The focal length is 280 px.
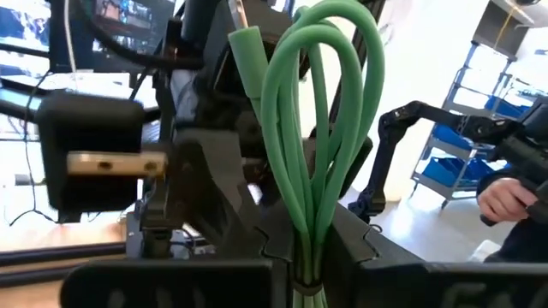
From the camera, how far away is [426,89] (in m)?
3.015

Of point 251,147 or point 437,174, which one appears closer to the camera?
point 251,147

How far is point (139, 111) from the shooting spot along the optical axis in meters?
0.132

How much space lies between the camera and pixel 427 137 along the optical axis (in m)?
3.437

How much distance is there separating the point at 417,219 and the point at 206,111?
354.8cm

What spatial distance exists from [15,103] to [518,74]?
5.447 meters

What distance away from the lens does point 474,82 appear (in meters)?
4.021

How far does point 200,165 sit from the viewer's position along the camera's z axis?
5.57 inches

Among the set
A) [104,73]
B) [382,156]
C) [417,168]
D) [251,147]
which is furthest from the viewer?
[417,168]

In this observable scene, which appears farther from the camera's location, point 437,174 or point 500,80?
point 500,80

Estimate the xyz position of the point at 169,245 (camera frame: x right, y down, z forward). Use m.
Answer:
(-0.231, 0.192, 0.598)

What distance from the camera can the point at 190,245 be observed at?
25.55 inches

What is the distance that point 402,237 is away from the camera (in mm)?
2748

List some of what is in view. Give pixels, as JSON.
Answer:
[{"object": "bright green looped cable", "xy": [312, 128]}]

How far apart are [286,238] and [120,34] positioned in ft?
3.963

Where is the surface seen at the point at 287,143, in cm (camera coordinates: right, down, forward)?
(0.3, -0.4, 7.9)

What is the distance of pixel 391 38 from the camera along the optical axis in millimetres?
3069

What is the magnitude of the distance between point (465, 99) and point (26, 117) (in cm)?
475.7
